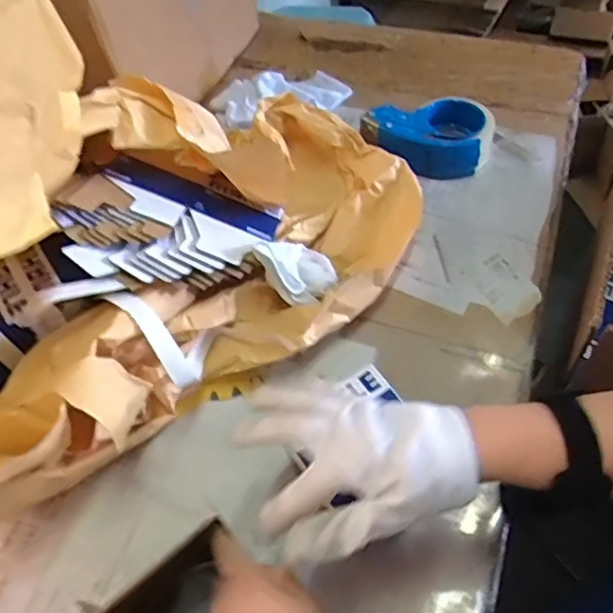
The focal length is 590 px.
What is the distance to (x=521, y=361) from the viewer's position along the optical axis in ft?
1.97

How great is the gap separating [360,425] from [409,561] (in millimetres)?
200

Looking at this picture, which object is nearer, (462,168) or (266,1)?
(462,168)

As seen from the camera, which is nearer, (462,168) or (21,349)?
(21,349)

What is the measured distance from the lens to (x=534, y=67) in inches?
32.64

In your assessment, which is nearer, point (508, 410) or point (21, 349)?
point (508, 410)

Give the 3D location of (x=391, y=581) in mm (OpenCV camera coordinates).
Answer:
(73, 232, 518)

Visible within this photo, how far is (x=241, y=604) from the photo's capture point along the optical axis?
1.245 ft

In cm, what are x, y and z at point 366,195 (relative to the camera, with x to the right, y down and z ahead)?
(7.0, -13.0, 67.7)

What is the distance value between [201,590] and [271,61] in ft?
2.41

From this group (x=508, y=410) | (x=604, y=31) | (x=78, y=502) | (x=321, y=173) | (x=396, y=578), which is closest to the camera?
(x=508, y=410)

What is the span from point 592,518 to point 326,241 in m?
0.39

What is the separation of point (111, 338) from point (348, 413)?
0.745 feet

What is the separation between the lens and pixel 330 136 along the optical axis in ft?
2.36

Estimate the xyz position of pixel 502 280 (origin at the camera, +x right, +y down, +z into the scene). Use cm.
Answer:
(22.0, -2.9, 65.2)

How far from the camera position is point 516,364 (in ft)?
1.97

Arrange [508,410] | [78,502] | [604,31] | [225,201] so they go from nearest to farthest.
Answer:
[508,410] < [78,502] < [225,201] < [604,31]

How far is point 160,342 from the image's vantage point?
534 mm

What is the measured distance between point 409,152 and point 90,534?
531mm

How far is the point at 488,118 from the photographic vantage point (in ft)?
2.33

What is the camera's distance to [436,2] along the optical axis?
170.4 cm

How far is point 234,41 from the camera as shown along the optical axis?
0.88 meters

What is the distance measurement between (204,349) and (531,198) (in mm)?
427
